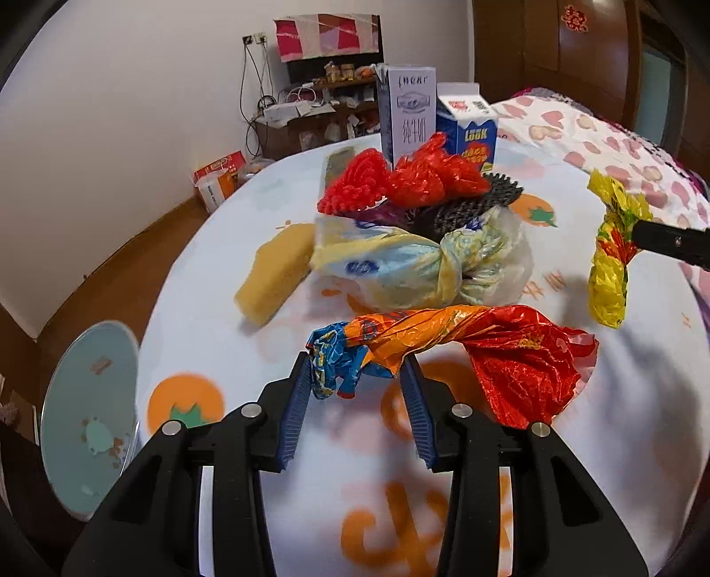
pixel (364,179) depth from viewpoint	6 in.
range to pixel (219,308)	7 in.
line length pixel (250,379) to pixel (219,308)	3 in.
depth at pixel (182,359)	6 in.
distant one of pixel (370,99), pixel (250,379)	Pixel (370,99).
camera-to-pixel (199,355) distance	6 in.
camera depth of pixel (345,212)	6 in.
